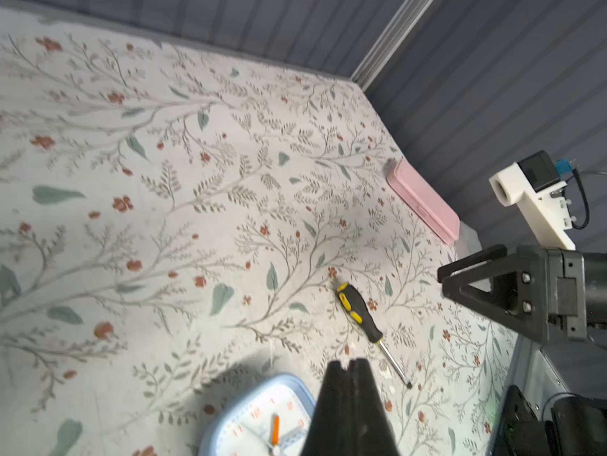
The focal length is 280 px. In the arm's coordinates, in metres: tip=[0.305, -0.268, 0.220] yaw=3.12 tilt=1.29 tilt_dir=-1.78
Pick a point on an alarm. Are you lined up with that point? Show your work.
Alarm: pixel (249, 423)
Spot straight below the gripper: (219, 438)
Offset right in the picture: about 0.021 m
Offset up in the picture: about 0.010 m
Picture right, in the arm's axes = (cos(yaw), sin(yaw)) = (cos(3.12), sin(3.12)) = (-1.000, 0.022)
Picture up, in the arm's axes = (-sin(yaw), cos(yaw)) = (-0.022, -1.000)
Move = offset right * picture right + offset up * picture up = 0.021 * (-1.000, 0.022) + 0.010 * (-0.022, -1.000) = (-0.021, -0.010) m
Target = tip + move = (0.305, -0.268) + (-0.021, -0.010) = (0.284, -0.278) m
Distance to move = sqrt((-0.021)^2 + (-0.010)^2) = 0.023 m
Lined up (within 0.02 m)? 0.023 >= 0.02, so no
